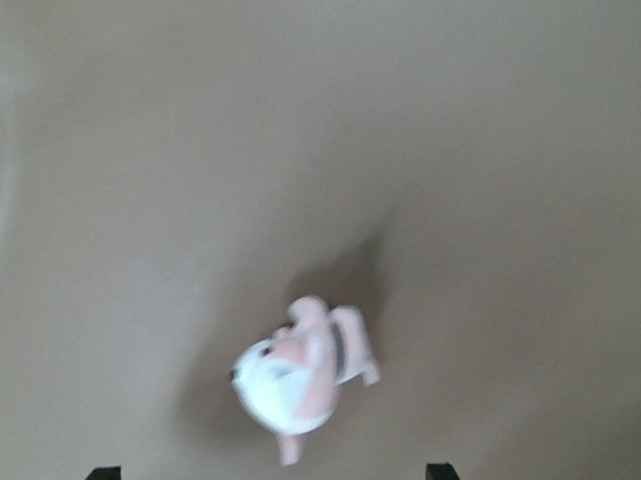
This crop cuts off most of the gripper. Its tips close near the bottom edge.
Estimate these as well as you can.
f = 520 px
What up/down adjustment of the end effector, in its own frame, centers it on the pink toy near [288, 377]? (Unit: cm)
7.8 centimetres down

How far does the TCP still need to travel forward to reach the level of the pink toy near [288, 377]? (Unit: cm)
36.3 centimetres

